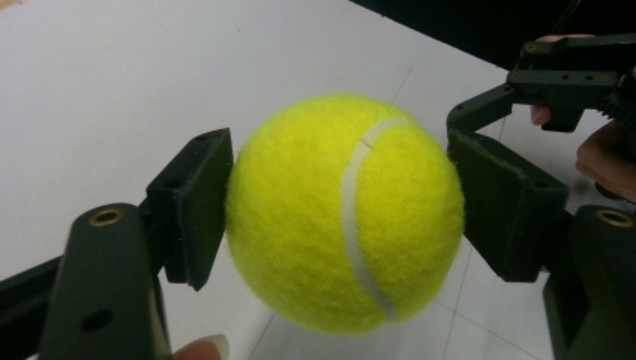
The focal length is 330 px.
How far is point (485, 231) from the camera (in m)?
0.089
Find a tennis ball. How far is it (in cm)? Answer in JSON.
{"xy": [345, 203], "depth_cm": 5.9}
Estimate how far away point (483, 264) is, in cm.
21.2
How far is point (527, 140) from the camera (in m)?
0.278
